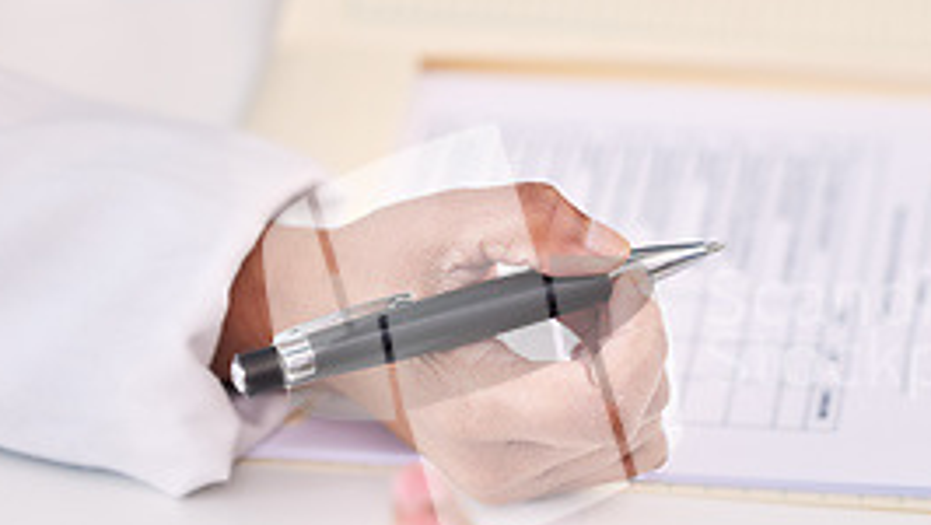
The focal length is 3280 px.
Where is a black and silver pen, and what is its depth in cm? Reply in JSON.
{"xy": [439, 320], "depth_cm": 86.2}
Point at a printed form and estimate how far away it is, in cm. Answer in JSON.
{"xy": [862, 278], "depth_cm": 95.0}
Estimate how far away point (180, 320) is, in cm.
90.7
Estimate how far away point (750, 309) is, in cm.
93.4
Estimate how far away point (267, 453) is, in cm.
90.8
